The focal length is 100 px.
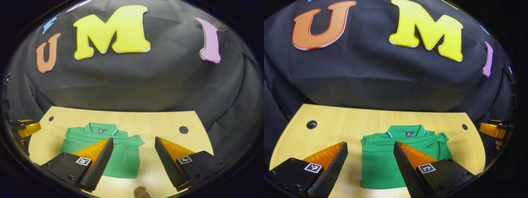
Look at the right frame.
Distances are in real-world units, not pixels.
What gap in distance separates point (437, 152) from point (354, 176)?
33.0 centimetres

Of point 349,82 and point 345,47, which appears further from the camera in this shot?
point 349,82

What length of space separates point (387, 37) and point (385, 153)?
0.479 meters

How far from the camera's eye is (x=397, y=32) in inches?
11.41

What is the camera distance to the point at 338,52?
0.962ft

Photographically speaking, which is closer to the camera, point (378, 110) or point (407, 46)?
point (407, 46)

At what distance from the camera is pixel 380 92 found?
0.426 meters

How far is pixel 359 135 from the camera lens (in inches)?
13.48

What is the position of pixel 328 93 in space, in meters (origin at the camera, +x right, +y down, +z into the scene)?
(-0.312, -0.034, 0.388)

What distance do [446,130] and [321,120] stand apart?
0.630m

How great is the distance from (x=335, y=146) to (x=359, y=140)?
25.1 centimetres

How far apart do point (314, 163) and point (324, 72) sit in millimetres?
403

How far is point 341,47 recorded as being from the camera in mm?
286

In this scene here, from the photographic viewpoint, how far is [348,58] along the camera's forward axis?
318mm

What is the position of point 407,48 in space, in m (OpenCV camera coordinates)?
(0.053, -0.217, 0.330)

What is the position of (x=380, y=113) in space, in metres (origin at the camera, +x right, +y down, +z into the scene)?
(-0.075, 0.081, 0.479)

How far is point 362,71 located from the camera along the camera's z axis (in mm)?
358

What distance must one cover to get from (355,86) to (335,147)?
33.5 cm

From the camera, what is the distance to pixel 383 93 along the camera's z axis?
43.2 cm

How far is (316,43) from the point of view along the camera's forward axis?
0.243 metres

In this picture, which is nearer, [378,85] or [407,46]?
[407,46]
